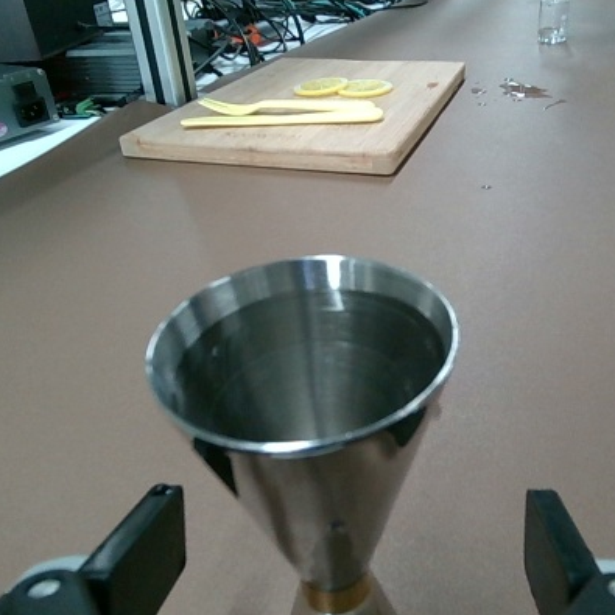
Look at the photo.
1. how much left or right till im lined up with the jigger
(Unit: cm) Format: JSON Count left as positive.
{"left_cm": 0.9}
2. How far up or down in the gripper frame must the TCP shift to be aligned with the jigger in cm? Format: JSON Positive means up.
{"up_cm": 4.5}
